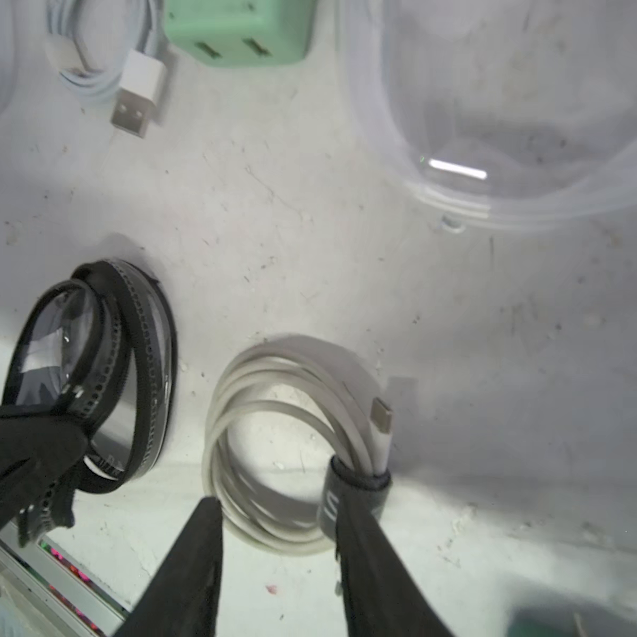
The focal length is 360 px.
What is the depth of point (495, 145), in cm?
9.6
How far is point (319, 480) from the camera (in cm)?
13.5
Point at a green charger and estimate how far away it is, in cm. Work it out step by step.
Location: (227, 32)
Edge pixels: (165, 33), (310, 33)
Size in the image = 310 - 165 = 145 px
Actual size ≈ 4.3 cm
Distance = focal length · actual size / size in the image = 360 · 4.3 / 145 = 10.7 cm
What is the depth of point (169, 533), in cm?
17.7
